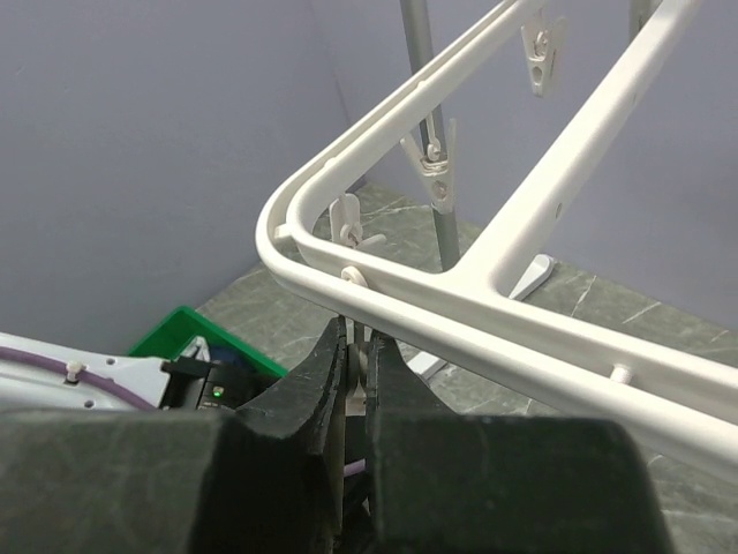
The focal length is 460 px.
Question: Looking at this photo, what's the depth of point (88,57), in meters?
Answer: 0.622 m or so.

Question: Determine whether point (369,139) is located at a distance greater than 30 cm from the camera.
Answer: no

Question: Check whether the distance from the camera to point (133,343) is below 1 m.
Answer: yes

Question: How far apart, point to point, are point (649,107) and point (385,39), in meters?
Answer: roughly 0.416 m

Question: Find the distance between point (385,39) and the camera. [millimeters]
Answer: The depth is 721 mm.

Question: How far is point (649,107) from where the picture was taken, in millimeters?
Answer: I'd estimate 487 mm.

